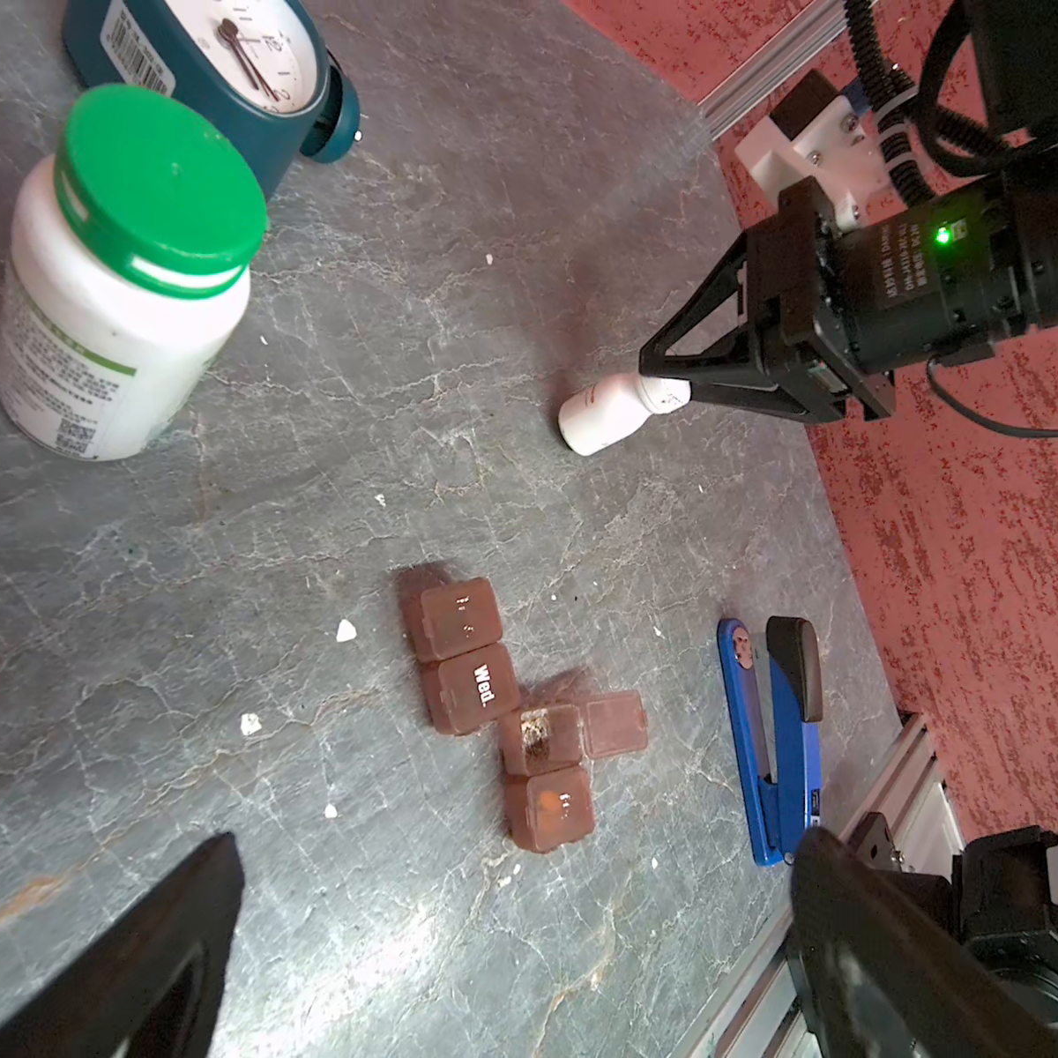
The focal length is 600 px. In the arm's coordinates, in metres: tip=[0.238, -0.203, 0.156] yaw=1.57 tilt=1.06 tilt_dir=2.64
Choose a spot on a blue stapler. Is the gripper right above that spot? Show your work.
Blue stapler: pixel (784, 791)
Going straight down, the gripper lands at: (215, 836)
Offset right in the image ~ 0.341 m
Offset up in the image ~ 0.011 m
Image right, in the arm's axes = (cos(yaw), sin(yaw)) = (cos(1.57), sin(1.57)) = (0.001, 1.000)
Image up, in the arm's axes = (-sin(yaw), cos(yaw)) = (-1.000, 0.001)
Move = offset right * image right + offset up * image up = 0.341 * (0.001, 1.000) + 0.011 * (-1.000, 0.001) = (-0.011, 0.341) m
Target = tip + move = (0.238, -0.203) + (-0.011, 0.341) = (0.227, 0.138) m
Length of the move = sqrt((-0.011)**2 + 0.341**2) = 0.341 m
Lined up (within 0.02 m)? 0.341 >= 0.02, so no
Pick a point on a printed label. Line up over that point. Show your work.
Printed label: pixel (61, 387)
Going straight down, the gripper lands at: (215, 836)
Offset right in the image ~ -0.073 m
Offset up in the image ~ 0.107 m
Image right, in the arm's axes = (cos(yaw), sin(yaw)) = (cos(1.57), sin(1.57)) = (0.001, 1.000)
Image up, in the arm's axes = (-sin(yaw), cos(yaw)) = (-1.000, 0.001)
Move = offset right * image right + offset up * image up = -0.073 * (0.001, 1.000) + 0.107 * (-1.000, 0.001) = (-0.107, -0.073) m
Target = tip + move = (0.238, -0.203) + (-0.107, -0.073) = (0.131, -0.276) m
Length of the move = sqrt((-0.107)**2 + (-0.073)**2) = 0.130 m
Already lined up (within 0.02 m)? 0.130 >= 0.02, so no
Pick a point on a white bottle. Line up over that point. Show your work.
White bottle: pixel (137, 222)
Going straight down, the gripper lands at: (215, 836)
Offset right in the image ~ -0.068 m
Offset up in the image ~ 0.113 m
Image right, in the arm's axes = (cos(yaw), sin(yaw)) = (cos(1.57), sin(1.57)) = (0.001, 1.000)
Image up, in the arm's axes = (-sin(yaw), cos(yaw)) = (-1.000, 0.001)
Move = offset right * image right + offset up * image up = -0.068 * (0.001, 1.000) + 0.113 * (-1.000, 0.001) = (-0.113, -0.068) m
Target = tip + move = (0.238, -0.203) + (-0.113, -0.068) = (0.125, -0.271) m
Length of the move = sqrt((-0.113)**2 + (-0.068)**2) = 0.132 m
Already lined up (within 0.02 m)? 0.132 >= 0.02, so no
